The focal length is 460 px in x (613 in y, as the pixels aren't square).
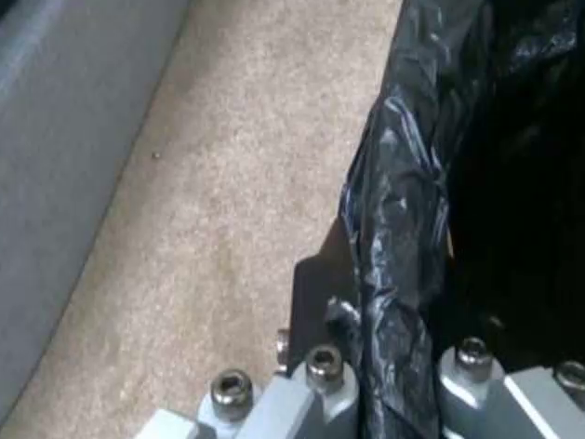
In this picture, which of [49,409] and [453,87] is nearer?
[453,87]

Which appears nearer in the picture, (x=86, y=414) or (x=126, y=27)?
(x=86, y=414)

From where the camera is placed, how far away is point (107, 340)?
0.461 meters

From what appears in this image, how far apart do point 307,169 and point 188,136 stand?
157mm

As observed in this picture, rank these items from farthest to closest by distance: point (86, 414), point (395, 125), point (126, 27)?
1. point (126, 27)
2. point (86, 414)
3. point (395, 125)

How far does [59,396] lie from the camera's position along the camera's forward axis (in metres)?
0.443

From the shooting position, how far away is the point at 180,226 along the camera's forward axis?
1.661 feet

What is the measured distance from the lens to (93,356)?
455 millimetres

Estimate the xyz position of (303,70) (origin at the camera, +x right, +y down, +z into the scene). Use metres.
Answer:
(0.015, -0.140, 0.579)

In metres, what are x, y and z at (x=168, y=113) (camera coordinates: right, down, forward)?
(-0.157, -0.100, 0.587)

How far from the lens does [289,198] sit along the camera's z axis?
0.496 m

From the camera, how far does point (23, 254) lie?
42.8 centimetres

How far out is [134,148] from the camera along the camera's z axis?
1.880ft

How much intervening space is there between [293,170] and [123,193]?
0.670ft

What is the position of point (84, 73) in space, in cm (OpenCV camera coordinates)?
(-21.0, -10.9, 46.9)

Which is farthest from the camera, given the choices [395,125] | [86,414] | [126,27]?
[126,27]

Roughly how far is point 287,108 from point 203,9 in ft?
0.682

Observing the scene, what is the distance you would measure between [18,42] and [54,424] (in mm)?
263

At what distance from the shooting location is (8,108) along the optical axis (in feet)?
1.279

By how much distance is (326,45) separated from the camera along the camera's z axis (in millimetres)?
593

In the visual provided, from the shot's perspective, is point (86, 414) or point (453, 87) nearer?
point (453, 87)

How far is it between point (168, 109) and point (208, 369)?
279 millimetres

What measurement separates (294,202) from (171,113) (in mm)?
201
